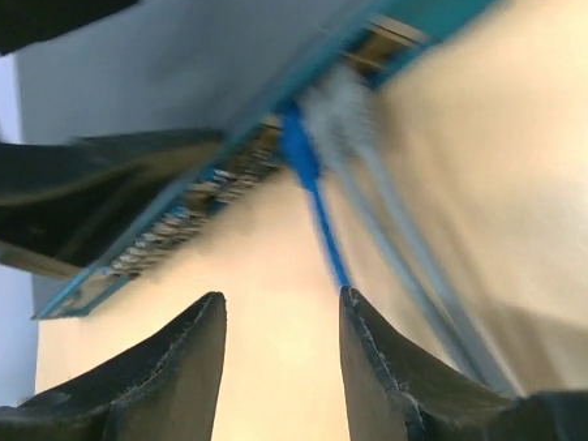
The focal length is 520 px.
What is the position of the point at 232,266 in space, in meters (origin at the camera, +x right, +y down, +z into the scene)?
(-0.034, 0.026, 0.287)

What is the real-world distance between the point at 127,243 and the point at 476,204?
20.7 cm

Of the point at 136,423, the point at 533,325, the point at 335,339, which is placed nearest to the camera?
the point at 136,423

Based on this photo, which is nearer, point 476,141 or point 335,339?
point 476,141

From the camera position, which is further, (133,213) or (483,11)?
(133,213)

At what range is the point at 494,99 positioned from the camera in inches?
6.78

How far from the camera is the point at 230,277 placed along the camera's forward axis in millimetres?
288

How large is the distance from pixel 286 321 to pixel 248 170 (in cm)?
7.4

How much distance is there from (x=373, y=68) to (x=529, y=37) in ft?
0.180

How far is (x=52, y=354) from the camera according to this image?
0.547m

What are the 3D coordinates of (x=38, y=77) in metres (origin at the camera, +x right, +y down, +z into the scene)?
(-0.224, -0.125, 0.455)

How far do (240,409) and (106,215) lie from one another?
0.437 feet

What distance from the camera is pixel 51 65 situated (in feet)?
1.401

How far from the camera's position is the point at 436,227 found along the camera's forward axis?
0.614 ft

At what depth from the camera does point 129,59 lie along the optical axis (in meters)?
0.299

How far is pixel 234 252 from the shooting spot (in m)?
0.287

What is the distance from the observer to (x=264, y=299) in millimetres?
263

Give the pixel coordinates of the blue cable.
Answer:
[323, 227]
